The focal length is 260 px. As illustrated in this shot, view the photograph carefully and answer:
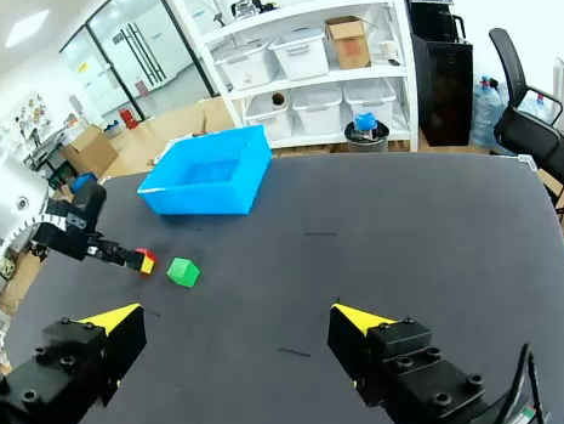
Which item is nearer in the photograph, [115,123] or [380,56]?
[380,56]

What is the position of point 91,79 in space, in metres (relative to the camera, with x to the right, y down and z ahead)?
(-3.324, -2.475, 3.222)

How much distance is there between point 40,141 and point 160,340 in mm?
4905

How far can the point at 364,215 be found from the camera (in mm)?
348

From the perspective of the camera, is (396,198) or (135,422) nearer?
(135,422)

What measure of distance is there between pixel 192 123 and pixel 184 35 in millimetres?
1393

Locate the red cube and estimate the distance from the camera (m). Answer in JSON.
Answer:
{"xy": [151, 255], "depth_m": 0.385}

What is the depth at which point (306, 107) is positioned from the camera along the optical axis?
145.1 centimetres

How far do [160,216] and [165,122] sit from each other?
3.363 meters

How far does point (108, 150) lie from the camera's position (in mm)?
2941

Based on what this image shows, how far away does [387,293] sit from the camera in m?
0.263

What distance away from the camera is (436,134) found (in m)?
1.407

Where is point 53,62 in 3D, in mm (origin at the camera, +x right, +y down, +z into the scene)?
(-4056, -2888, 2680)

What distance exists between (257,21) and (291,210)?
1.277 meters

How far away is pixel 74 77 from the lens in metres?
3.156

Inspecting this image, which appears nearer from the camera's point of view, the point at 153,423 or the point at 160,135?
the point at 153,423

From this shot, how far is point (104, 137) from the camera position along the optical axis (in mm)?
2883

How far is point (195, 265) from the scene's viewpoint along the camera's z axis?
0.368m
